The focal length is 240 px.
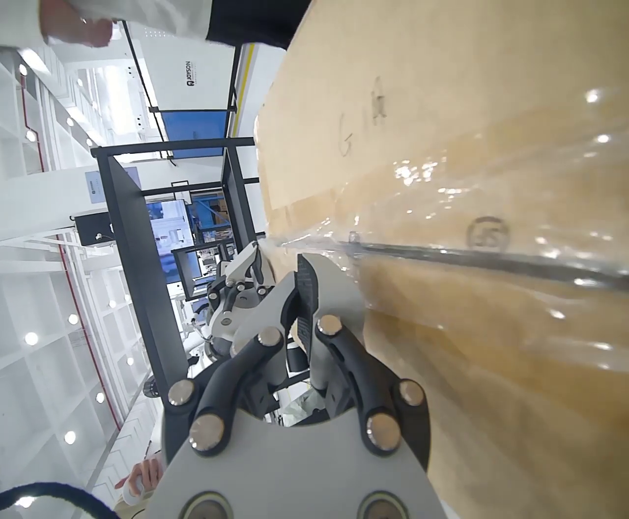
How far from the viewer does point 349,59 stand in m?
0.098

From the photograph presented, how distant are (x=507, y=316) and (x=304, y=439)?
6.2 cm

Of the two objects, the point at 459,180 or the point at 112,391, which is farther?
the point at 112,391

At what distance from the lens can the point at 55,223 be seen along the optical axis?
2231 millimetres

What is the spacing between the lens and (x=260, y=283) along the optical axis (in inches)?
10.92

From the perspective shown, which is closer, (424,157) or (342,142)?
(424,157)

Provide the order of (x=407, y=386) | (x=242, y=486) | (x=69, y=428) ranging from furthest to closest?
1. (x=69, y=428)
2. (x=407, y=386)
3. (x=242, y=486)

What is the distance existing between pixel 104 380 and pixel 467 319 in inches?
201.05

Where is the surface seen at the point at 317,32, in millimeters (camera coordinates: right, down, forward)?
(6, -118, 115)

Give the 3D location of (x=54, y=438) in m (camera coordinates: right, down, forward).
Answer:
(-2.993, 2.113, 2.554)

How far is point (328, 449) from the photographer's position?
5.3 centimetres

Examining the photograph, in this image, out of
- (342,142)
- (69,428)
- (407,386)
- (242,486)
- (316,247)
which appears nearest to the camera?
(242,486)

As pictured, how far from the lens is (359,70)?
9.4cm

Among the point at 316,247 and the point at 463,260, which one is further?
the point at 316,247

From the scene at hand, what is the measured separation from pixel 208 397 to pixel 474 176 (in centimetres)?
9.4

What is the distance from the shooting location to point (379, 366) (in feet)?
0.240

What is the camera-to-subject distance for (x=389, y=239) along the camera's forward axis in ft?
0.322

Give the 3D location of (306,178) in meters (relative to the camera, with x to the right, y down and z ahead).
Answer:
(0.000, -0.054, 0.159)

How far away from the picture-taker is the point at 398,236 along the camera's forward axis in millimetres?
93

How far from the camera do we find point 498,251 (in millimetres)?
60

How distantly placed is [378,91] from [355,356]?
3.80 inches

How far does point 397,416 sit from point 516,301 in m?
0.044

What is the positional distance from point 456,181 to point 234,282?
0.770ft
